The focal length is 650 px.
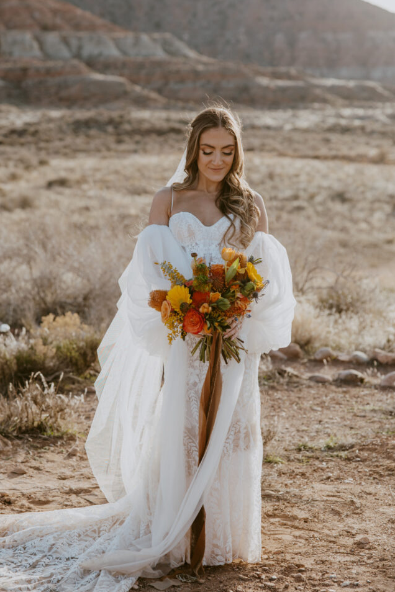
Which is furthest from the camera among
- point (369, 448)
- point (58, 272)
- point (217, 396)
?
point (58, 272)

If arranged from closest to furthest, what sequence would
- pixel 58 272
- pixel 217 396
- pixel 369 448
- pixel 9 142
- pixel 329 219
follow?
pixel 217 396
pixel 369 448
pixel 58 272
pixel 329 219
pixel 9 142

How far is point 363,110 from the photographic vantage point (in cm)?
5336

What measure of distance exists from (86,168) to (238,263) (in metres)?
21.4

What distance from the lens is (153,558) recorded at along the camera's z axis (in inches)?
121

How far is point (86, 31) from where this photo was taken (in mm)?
71163

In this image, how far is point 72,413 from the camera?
526cm

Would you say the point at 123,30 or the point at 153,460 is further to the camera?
the point at 123,30

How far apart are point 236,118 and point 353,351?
179 inches

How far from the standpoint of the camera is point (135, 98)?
52543 mm

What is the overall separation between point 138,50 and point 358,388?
68848mm

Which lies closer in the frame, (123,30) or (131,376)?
(131,376)

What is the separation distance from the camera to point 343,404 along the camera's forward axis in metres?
6.01

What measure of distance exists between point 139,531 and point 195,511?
1.32 feet

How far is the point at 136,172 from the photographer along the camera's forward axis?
878 inches

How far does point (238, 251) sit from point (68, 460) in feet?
7.65

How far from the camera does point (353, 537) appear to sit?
3620 mm

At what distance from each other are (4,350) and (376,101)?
208 ft

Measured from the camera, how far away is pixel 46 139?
33.6 m

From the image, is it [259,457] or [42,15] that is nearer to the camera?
[259,457]

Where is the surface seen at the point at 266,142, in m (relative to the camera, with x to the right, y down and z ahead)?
(3.62, -8.11, 34.17)

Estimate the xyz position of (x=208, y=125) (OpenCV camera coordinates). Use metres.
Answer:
(0.06, -0.87, 3.29)

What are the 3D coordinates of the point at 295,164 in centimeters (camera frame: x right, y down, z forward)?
(395, -529, 2597)
